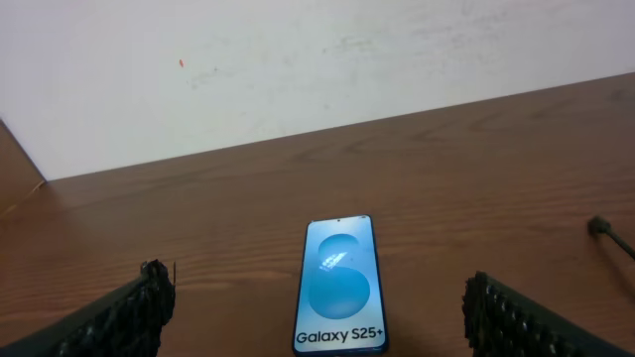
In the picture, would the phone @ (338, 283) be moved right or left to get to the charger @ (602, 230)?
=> right
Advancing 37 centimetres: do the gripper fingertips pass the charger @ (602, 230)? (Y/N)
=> Y
